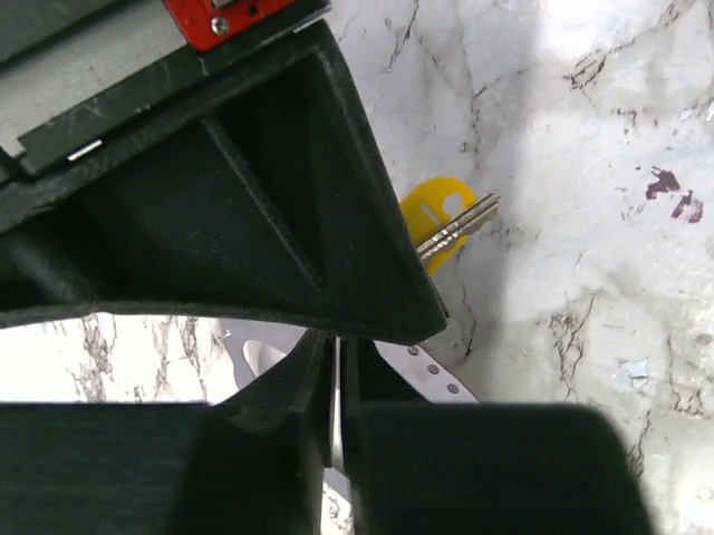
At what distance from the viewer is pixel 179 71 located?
62mm

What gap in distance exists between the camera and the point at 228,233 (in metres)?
0.087

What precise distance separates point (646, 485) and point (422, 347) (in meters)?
0.098

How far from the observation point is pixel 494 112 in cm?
16.4

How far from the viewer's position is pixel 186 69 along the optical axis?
0.203 ft

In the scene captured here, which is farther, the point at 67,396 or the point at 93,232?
the point at 67,396

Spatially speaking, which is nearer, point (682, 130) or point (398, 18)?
point (682, 130)

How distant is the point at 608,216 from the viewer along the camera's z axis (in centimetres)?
15.4

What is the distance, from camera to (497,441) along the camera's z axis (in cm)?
3.1

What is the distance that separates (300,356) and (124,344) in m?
0.232

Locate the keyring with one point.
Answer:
[425,210]

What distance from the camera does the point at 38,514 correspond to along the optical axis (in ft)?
0.094

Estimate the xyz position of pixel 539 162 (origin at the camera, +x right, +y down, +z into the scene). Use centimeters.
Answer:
(6.6, -4.1, 16.0)

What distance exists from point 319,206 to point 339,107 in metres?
0.022

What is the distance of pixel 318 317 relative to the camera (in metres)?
0.104

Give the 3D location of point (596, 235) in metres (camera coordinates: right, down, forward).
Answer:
(0.085, -0.013, 0.156)

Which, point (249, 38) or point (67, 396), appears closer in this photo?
point (249, 38)

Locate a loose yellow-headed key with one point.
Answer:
(443, 223)
